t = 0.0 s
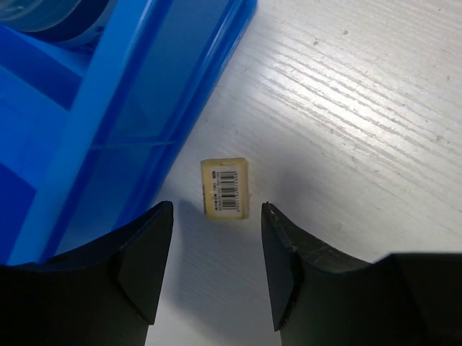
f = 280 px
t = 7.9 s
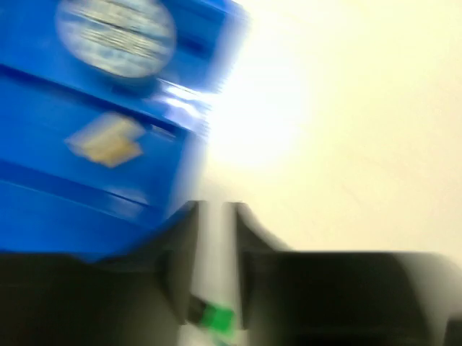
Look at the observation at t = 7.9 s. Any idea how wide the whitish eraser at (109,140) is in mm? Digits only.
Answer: 45
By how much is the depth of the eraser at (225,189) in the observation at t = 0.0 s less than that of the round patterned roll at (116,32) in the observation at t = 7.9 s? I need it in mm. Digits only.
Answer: 46
